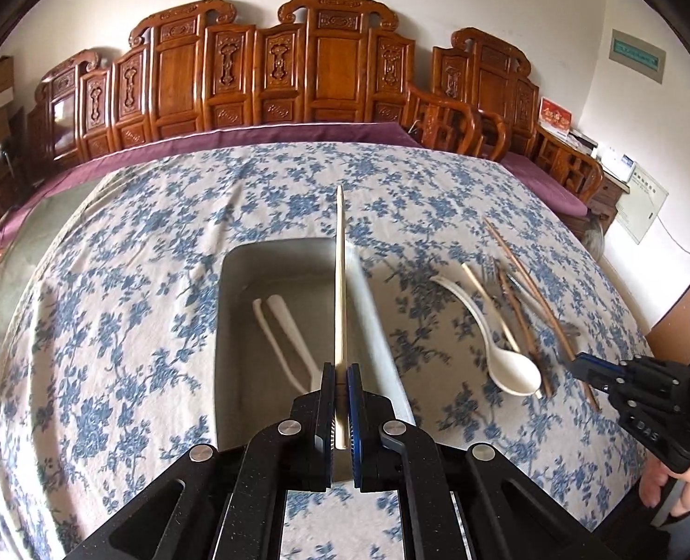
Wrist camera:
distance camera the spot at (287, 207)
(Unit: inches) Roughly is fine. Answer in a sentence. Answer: The spot at (287, 207) lies at roughly 16 inches from the camera.
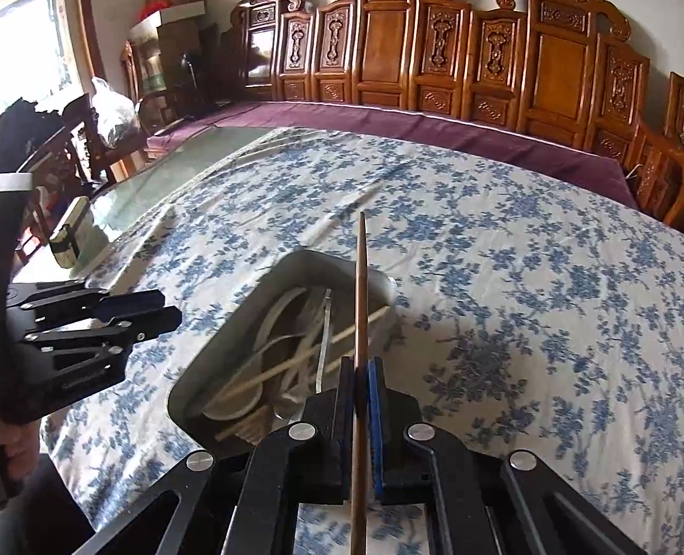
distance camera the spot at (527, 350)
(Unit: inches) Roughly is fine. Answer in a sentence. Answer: The spot at (527, 350) lies at roughly 11 inches from the camera.
